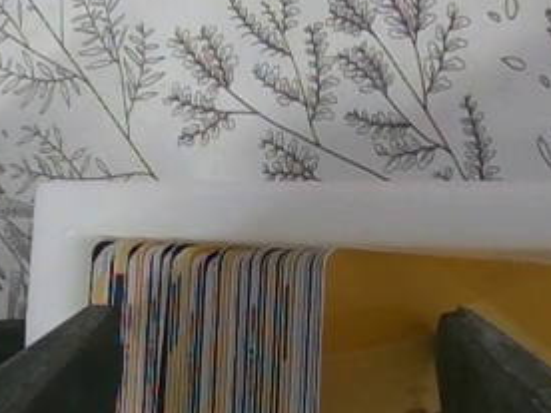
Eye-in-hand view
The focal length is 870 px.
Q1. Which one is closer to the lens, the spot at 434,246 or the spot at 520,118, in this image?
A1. The nearer one is the spot at 434,246.

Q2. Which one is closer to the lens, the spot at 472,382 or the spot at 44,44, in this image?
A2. The nearer one is the spot at 472,382.

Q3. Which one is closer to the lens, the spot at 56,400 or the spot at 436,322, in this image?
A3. The nearer one is the spot at 56,400.

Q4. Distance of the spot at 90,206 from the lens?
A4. It's roughly 167mm from the lens.

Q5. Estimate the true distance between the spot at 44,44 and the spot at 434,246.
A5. I get 169mm.

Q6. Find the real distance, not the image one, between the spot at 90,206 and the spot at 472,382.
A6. 82mm

